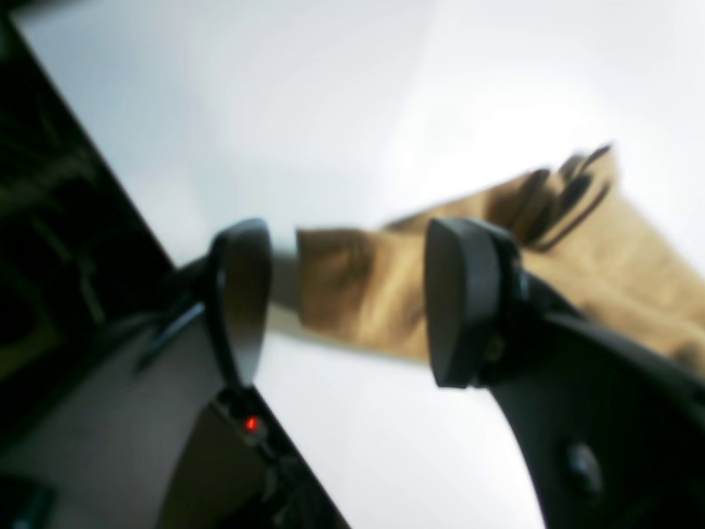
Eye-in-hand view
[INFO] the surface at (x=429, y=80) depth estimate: 177 millimeters
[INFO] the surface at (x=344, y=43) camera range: 168 millimeters
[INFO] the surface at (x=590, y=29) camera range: 200 millimeters
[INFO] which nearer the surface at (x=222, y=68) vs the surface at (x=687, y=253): The surface at (x=222, y=68)
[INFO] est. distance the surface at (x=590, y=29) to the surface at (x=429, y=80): 96 millimeters
